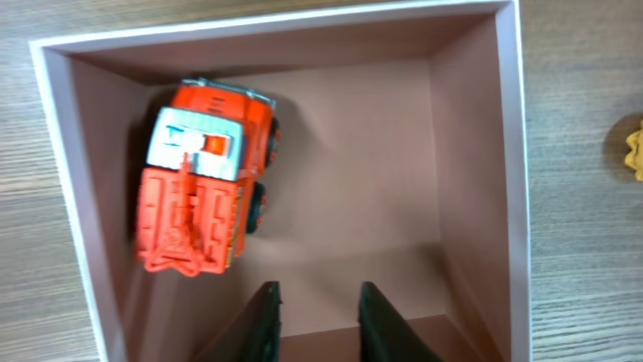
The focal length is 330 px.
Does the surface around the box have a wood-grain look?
Yes, it has streaks that look like wood grain.
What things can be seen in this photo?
There is a toy truck in an open box or drawer, a small object at the right edge, a surface beneath, and two dark gripper tips.
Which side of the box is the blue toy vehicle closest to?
The toy is red-orange, not blue; it's near the left side.
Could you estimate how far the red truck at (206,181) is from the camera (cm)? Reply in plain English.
Depth: 14 cm.
